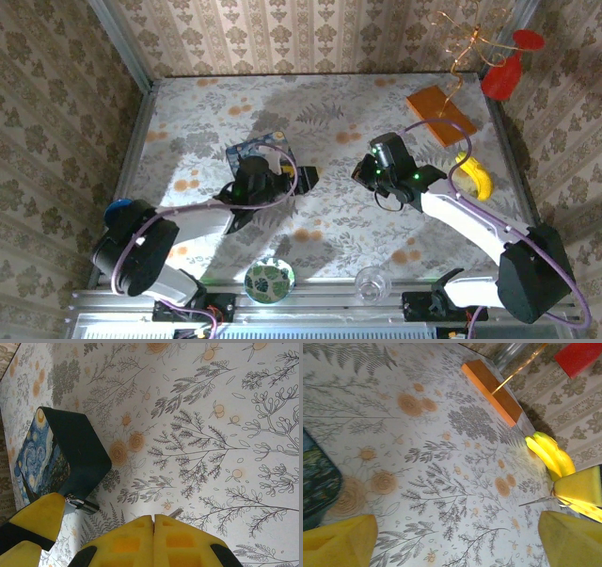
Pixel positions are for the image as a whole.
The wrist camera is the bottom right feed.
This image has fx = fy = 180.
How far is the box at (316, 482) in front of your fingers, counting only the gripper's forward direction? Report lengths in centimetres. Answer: 1.5
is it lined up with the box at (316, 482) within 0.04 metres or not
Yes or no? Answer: no
